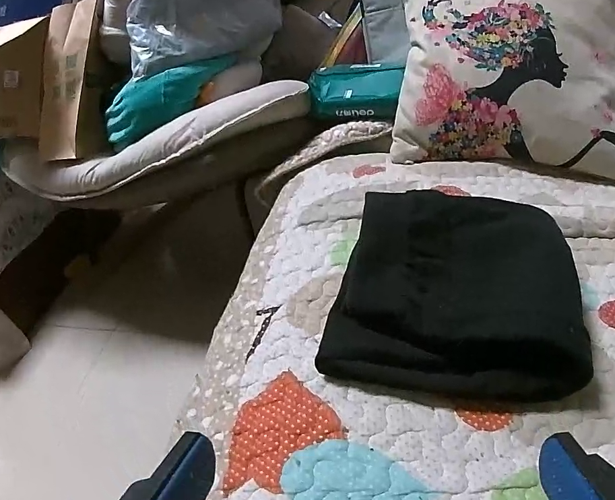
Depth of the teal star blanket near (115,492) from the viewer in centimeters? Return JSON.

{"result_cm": null}

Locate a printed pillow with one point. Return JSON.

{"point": [521, 73]}

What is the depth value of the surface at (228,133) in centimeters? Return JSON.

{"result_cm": 61.5}

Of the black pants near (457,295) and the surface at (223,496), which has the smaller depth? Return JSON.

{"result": "surface at (223,496)"}

